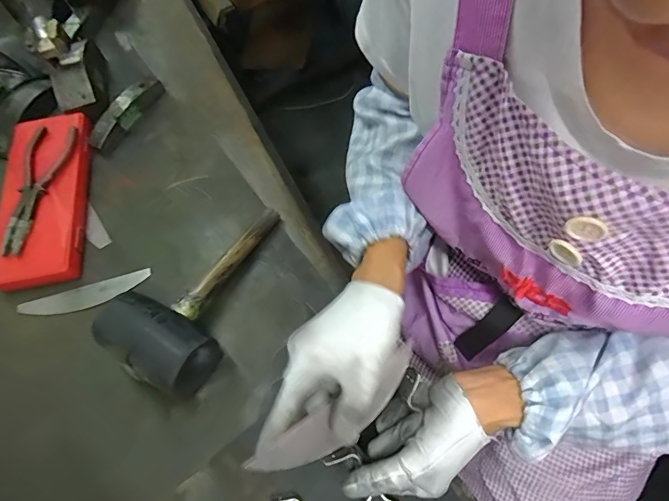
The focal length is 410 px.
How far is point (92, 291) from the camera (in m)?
0.49
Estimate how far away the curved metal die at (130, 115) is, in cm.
60.2
